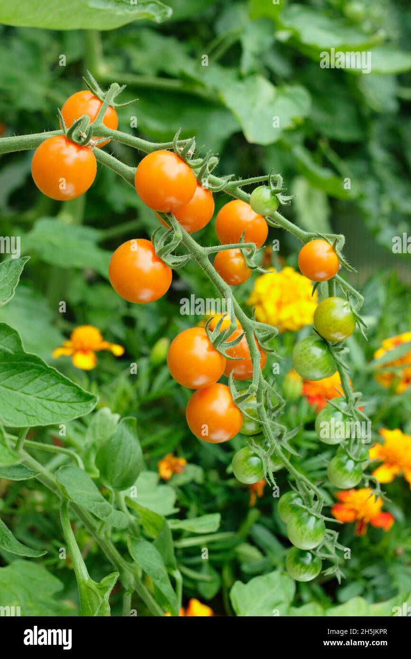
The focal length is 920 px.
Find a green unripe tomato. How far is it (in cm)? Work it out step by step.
Position in the image: (312, 358)
Opposite edges: (299, 341), (327, 377)
Span in the image = sqrt((327 - 299)**2 + (377 - 341)**2) = 46 px
Real span ~ 1.9 cm
Distance from the camera = focal length * real span / span in the image = 920 * 1.9 / 46 = 38.0 cm
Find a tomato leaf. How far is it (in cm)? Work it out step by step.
Position in the image: (154, 569)
Opposite edges: (135, 537), (177, 614)
Span in the image = sqrt((177 - 135)**2 + (614 - 537)**2) = 88 px
Real span ~ 3.9 cm
Distance from the camera = focal length * real span / span in the image = 920 * 3.9 / 88 = 40.8 cm
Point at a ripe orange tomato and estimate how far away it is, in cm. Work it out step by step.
Position in the image: (62, 168)
Opposite edges: (34, 154), (91, 182)
Span in the image = sqrt((91 - 34)**2 + (182 - 154)**2) = 64 px
Real span ~ 2.4 cm
Distance from the camera = focal length * real span / span in the image = 920 * 2.4 / 64 = 34.5 cm
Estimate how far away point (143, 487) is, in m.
0.517
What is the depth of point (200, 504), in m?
0.581
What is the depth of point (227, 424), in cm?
36.7
